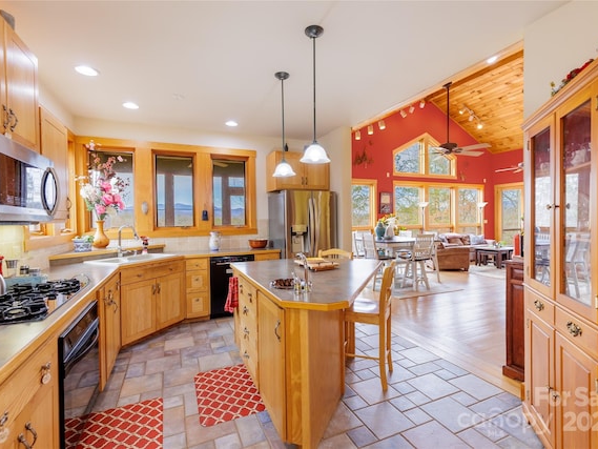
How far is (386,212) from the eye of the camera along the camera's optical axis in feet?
26.4

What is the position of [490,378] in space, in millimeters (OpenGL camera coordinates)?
(1528, -1224, -2359)

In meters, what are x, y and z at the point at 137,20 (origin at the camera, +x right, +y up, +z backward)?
(-1.05, 1.32, -1.98)

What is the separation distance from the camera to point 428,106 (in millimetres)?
8797

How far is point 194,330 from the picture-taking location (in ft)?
11.8

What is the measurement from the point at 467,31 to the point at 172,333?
3.99m

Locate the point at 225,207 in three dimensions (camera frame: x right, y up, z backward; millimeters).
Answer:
(-1133, 260, -4693)

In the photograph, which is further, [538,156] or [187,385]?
[187,385]

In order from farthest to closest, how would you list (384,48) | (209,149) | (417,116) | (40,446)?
(417,116) → (209,149) → (384,48) → (40,446)

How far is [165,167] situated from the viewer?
171 inches

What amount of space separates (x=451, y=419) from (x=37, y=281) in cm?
286

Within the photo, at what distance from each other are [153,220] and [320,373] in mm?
3373

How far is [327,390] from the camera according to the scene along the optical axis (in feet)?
6.07

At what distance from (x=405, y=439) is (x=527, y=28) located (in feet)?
9.01

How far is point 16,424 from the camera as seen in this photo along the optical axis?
1.01 meters

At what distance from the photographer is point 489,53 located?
2344 mm

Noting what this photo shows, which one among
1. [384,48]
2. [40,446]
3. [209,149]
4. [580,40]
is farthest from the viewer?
[209,149]

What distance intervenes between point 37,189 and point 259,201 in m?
3.06

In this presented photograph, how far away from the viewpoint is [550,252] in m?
1.53

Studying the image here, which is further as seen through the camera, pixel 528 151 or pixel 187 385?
pixel 187 385

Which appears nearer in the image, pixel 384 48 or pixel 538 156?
pixel 538 156

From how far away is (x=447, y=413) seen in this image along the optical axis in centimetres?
195

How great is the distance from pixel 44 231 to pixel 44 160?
56.7 inches
